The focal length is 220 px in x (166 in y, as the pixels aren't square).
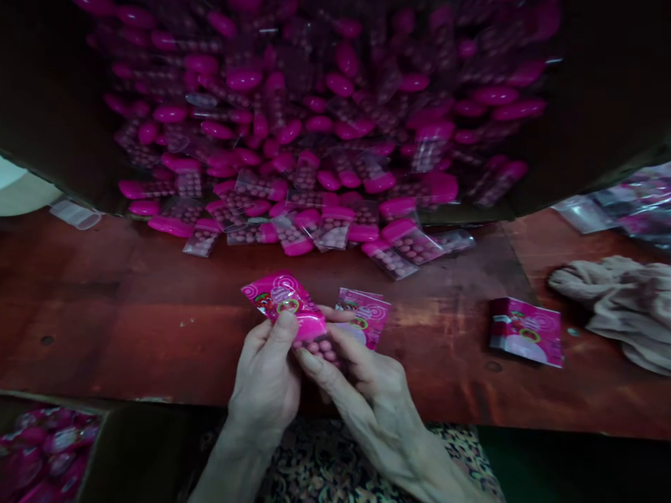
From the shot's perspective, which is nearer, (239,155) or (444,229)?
(239,155)

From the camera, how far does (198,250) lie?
0.830 feet

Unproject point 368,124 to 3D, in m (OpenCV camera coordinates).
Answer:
(0.038, -0.206, 0.286)

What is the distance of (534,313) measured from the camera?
28.9 cm

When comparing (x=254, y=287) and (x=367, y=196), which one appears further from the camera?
(x=367, y=196)

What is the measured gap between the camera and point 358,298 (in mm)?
273

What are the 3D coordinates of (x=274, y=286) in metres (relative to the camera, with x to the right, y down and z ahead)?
(-0.053, 0.041, 0.187)

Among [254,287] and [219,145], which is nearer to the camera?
[254,287]

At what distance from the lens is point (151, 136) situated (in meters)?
0.23

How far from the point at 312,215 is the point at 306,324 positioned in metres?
0.17

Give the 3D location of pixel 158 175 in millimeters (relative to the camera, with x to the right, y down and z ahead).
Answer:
(-260, -153, 274)

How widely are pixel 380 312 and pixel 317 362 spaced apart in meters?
0.12

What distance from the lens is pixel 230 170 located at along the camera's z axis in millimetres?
274

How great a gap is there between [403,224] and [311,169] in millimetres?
152

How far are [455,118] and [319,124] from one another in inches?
6.99

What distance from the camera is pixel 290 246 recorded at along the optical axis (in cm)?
27.3

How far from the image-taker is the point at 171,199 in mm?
273

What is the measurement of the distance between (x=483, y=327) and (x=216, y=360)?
0.952ft

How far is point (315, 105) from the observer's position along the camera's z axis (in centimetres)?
27.5

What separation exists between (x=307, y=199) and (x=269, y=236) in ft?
0.27

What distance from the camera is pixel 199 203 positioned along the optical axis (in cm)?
27.2
